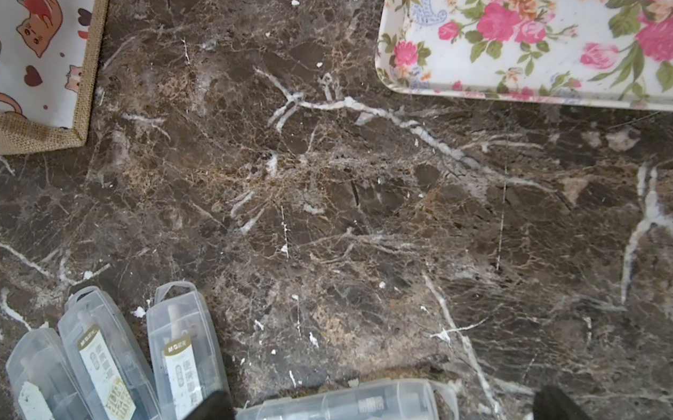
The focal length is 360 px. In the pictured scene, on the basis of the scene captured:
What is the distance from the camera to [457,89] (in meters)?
0.219

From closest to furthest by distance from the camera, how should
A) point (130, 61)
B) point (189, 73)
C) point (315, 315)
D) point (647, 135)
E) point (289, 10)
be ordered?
point (647, 135)
point (315, 315)
point (289, 10)
point (189, 73)
point (130, 61)

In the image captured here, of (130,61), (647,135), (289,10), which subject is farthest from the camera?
(130,61)

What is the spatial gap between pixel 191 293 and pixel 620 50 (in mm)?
307

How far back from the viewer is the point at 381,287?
0.225 m

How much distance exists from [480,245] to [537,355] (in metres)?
0.062

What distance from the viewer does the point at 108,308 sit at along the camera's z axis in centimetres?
29.6

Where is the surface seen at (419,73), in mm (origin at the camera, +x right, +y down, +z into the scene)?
(56, -84, 231)

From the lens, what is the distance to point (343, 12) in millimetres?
264

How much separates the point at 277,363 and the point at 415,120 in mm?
176

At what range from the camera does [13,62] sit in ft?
1.026

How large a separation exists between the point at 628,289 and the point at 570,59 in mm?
125

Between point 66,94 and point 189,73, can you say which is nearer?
point 189,73

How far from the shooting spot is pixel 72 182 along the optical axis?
1.144ft

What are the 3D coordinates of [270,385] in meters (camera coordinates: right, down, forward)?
(-0.041, 0.108, 0.247)

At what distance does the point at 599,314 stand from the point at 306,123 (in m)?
0.213

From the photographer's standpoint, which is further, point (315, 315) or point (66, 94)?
point (66, 94)

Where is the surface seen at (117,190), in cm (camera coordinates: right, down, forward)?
(-17.9, -1.6, 32.6)

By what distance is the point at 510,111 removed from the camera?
207 mm

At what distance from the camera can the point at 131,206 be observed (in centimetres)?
31.7

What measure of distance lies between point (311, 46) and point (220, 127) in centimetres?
9.2

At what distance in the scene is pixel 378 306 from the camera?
22.4cm

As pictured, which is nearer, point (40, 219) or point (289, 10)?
point (289, 10)
